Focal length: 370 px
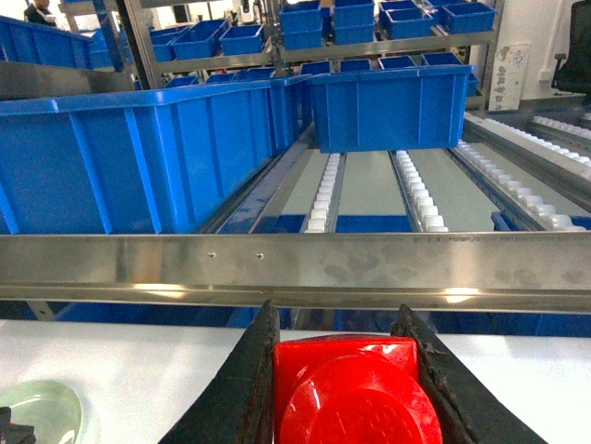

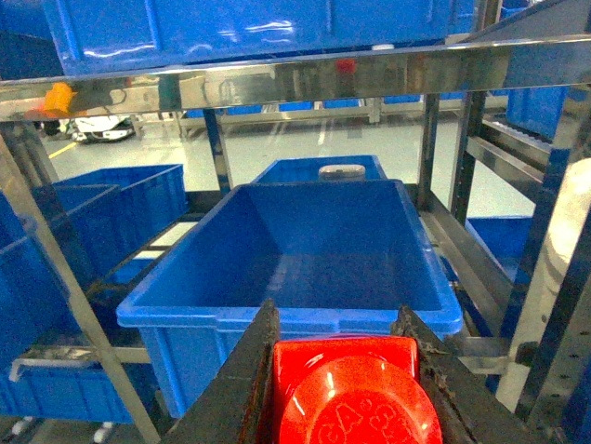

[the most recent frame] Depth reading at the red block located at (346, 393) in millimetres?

65

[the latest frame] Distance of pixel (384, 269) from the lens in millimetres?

749

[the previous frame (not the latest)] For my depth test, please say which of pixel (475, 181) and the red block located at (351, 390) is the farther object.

pixel (475, 181)

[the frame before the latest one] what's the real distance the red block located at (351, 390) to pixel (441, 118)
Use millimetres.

826

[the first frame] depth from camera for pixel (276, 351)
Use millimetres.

78

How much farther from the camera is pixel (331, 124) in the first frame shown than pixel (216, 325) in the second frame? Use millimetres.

460

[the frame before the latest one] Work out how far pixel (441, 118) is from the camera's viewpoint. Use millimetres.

792

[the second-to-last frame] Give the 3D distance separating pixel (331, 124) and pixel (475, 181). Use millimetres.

324

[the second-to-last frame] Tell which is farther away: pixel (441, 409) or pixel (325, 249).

pixel (325, 249)

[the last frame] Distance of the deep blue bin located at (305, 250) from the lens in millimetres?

839

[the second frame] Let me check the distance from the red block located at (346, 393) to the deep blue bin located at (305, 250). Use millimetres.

774

